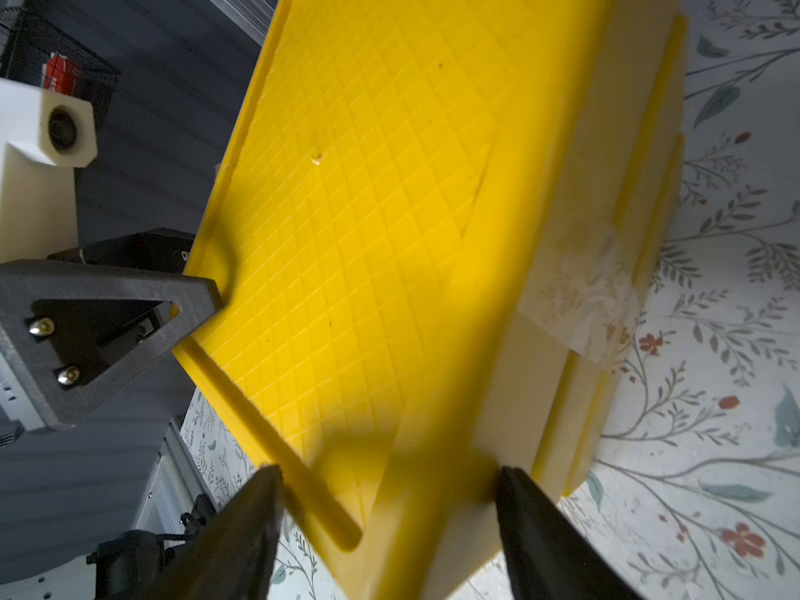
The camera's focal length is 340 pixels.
measured fingertip distance to the pulled-out lowest yellow plastic drawer @ [373, 365] - 33 mm
